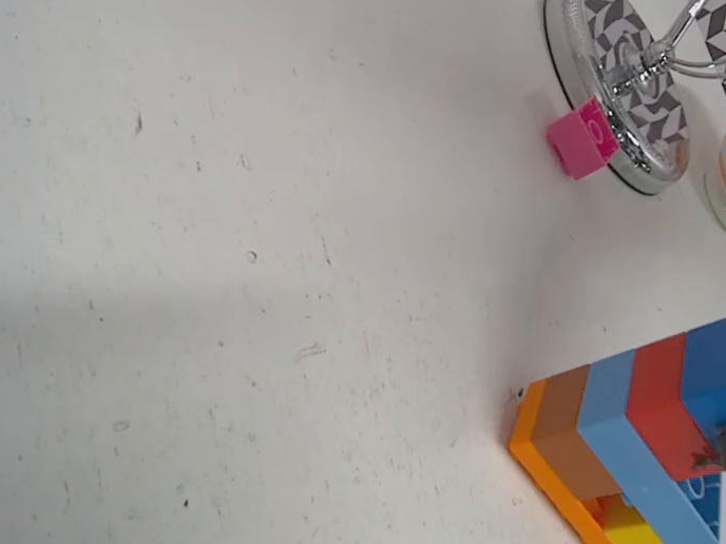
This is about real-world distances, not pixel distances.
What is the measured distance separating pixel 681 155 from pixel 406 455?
0.337 m

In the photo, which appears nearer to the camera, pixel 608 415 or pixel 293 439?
pixel 293 439

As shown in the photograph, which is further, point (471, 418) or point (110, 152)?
point (471, 418)

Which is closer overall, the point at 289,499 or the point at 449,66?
the point at 289,499

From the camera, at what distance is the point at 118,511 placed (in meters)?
0.167

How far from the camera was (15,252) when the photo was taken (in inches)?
6.63

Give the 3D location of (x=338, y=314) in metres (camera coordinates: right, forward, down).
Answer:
(-0.007, 0.234, 0.013)

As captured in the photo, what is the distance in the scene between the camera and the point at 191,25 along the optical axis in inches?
8.97

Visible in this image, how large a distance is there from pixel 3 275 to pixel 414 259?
14.6 cm

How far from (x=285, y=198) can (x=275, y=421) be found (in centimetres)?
6.8

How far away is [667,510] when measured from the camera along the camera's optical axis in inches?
9.99

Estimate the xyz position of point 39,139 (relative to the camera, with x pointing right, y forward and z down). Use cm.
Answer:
(-8.1, 18.0, -3.1)

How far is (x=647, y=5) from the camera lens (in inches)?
23.69

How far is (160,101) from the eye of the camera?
21.0cm

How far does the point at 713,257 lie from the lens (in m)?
0.506

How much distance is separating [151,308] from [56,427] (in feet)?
0.121

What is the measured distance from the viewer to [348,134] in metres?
0.265
